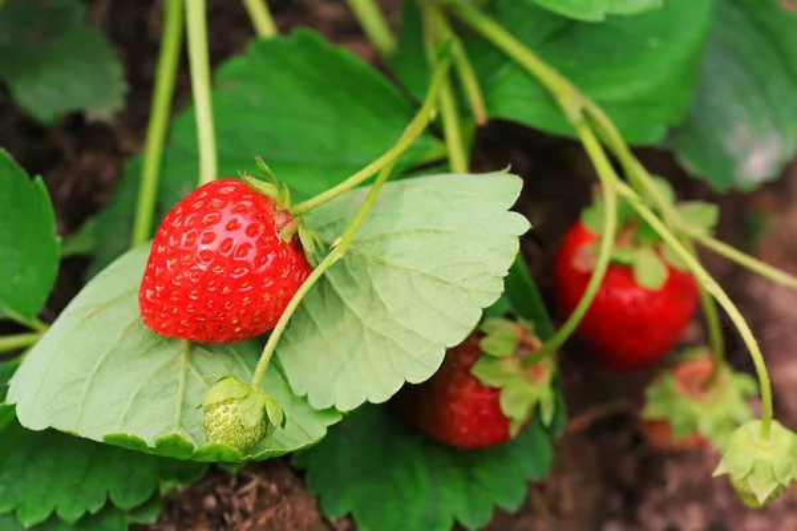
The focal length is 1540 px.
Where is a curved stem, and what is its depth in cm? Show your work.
Location: (715, 292)
Edges: (619, 181), (768, 438)
Apparent span = √((768 − 619)² + (438 − 181)²) = 297 px
Actual span ≈ 5.3 cm
Depth = focal length × actual span / apparent span = 1540 × 5.3 / 297 = 27.5 cm
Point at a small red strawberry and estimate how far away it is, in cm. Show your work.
Location: (222, 266)
Edges: (154, 331), (282, 207)
Apparent span = √((282 − 154)² + (331 − 207)²) = 178 px
Actual span ≈ 2.9 cm
Depth = focal length × actual span / apparent span = 1540 × 2.9 / 178 = 25.1 cm
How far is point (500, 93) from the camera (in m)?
0.324
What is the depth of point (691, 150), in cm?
37.5
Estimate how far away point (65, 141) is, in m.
0.357
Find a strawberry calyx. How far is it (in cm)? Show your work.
Location: (644, 236)
Edges: (590, 246), (716, 221)
Apparent span = √((716 − 590)² + (246 − 221)²) = 128 px
Actual span ≈ 2.6 cm
Depth = focal length × actual span / apparent span = 1540 × 2.6 / 128 = 31.3 cm
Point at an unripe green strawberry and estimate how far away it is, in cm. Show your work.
Location: (239, 414)
Edges: (202, 404), (283, 426)
Apparent span = √((283 − 202)² + (426 − 404)²) = 84 px
Actual span ≈ 1.3 cm
Depth = focal length × actual span / apparent span = 1540 × 1.3 / 84 = 23.8 cm
